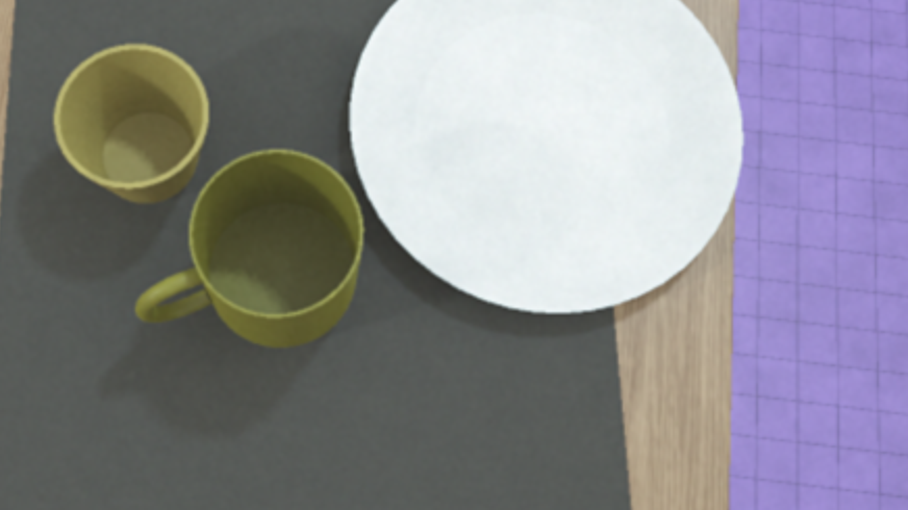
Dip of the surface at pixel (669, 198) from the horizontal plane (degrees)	22°
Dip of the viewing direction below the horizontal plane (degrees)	74°
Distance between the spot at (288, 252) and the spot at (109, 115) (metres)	0.143m
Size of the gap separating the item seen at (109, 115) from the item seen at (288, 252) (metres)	0.024m
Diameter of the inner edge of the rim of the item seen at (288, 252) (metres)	0.093m
